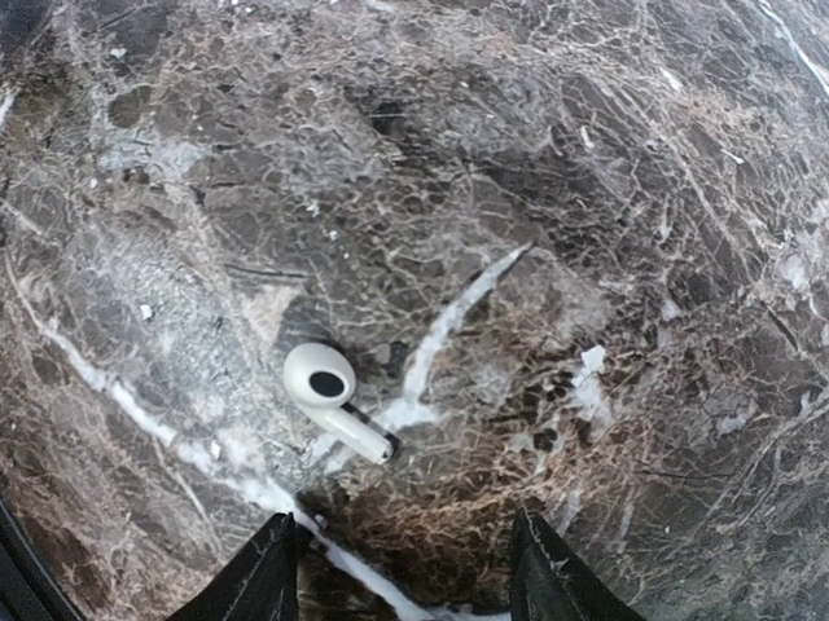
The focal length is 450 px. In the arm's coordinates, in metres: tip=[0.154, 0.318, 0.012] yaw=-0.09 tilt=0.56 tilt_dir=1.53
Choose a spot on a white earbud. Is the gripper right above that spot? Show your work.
White earbud: at (320, 381)
Going straight down, the gripper lands at: (404, 530)
Gap right in the picture ≈ -0.015 m
Gap up in the picture ≈ 0.037 m
Picture right, in the arm's axes = (cos(yaw), sin(yaw)) = (cos(-0.09), sin(-0.09)) = (0.996, -0.090)
Picture up, in the arm's axes = (-sin(yaw), cos(yaw)) = (0.090, 0.996)
Move = gap right * picture right + gap up * picture up = -0.015 * (0.996, -0.090) + 0.037 * (0.090, 0.996) = (-0.012, 0.038) m
New position = tip + move = (0.154, 0.318) + (-0.012, 0.038) = (0.142, 0.356) m
Distance to move = sqrt((-0.012)^2 + 0.038^2) = 0.040 m
Lined up (within 0.02 m)? 0.040 >= 0.02, so no
